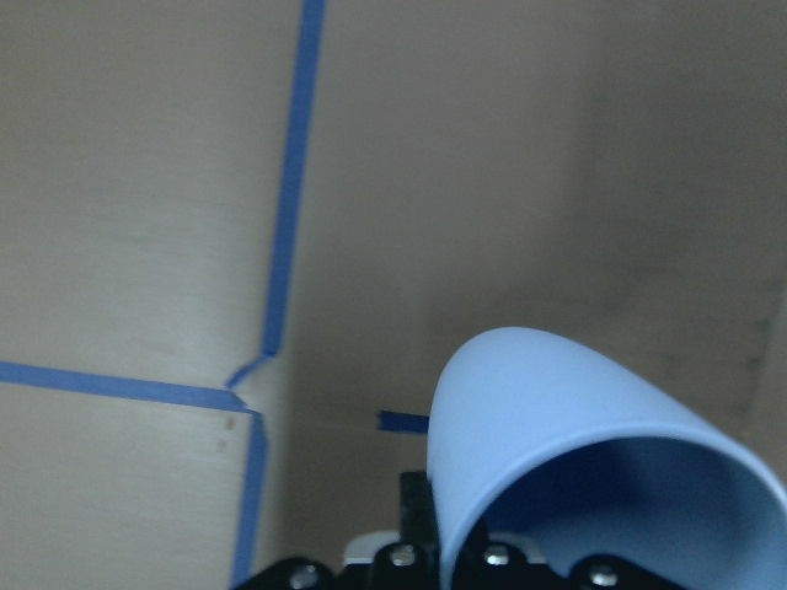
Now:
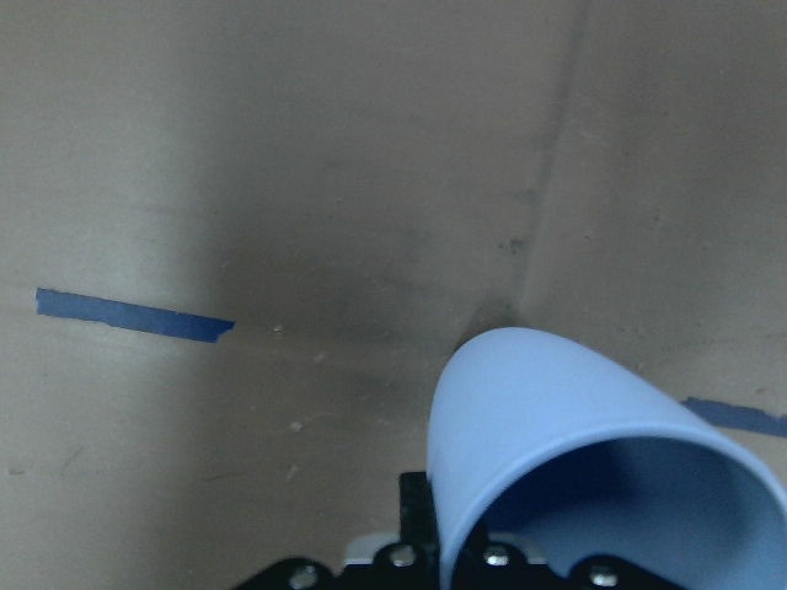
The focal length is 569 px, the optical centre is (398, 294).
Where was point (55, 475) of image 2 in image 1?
hidden
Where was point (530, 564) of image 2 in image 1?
on the gripper
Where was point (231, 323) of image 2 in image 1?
hidden
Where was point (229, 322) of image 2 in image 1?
hidden
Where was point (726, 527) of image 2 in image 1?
moved
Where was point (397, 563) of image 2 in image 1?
on the gripper
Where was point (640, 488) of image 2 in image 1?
moved
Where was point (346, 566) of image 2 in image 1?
on the gripper
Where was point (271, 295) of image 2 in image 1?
hidden
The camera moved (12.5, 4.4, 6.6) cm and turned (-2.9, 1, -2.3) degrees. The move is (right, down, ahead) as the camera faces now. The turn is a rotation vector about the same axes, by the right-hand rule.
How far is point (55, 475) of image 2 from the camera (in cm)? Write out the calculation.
Same point in image 1: hidden, so can't triangulate
Estimated depth ≈ 23.1 cm
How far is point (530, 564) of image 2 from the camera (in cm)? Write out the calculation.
Same point in image 1: it moves with the camera, so can't triangulate
Estimated depth ≈ 11.1 cm
